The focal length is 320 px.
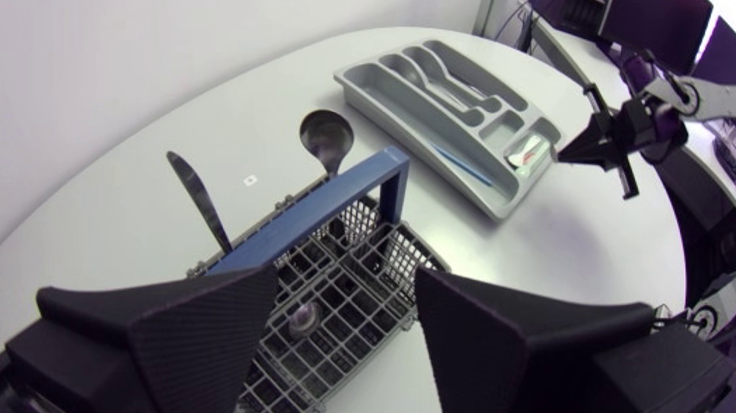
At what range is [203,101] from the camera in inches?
20.74

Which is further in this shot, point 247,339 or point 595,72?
point 595,72

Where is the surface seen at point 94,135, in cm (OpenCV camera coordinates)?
(-50.1, -12.4, 41.1)

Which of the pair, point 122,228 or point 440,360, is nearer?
point 440,360

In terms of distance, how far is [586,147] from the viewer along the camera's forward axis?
331mm

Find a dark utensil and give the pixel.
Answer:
[198, 192]

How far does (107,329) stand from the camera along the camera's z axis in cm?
3.6

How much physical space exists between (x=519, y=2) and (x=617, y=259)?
4.167 ft

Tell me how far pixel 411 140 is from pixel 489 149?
0.122 meters

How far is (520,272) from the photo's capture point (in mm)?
388

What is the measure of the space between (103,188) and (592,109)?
108.0 cm

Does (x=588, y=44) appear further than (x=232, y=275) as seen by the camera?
Yes

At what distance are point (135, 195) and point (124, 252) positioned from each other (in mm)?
100

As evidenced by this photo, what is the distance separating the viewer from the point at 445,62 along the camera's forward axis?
62.8 centimetres

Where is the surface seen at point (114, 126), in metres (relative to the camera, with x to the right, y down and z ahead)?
(-0.473, -0.143, 0.439)

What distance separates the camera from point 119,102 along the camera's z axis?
42.1cm

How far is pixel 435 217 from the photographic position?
0.427m

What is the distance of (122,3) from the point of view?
0.308m
